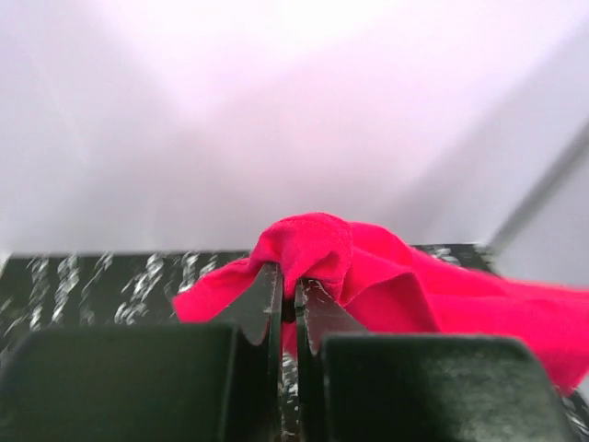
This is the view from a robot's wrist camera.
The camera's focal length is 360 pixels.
For this photo, is the surface at (408, 50) or the surface at (38, 257) closer to the camera?
surface at (408, 50)
how far away is the surface at (27, 315) from the surface at (38, 257)
(in inches) Leave out the unit.
5.2
I'm trying to tell which is farther from the camera, the surface at (301, 210) or the surface at (453, 222).
surface at (453, 222)
Quick check: how far is the surface at (453, 222) from the surface at (163, 275)? (in inches) Leave out the unit.
27.4
At what distance from the camera does the surface at (163, 275) appear? (in inches) Leave out the unit.
29.0
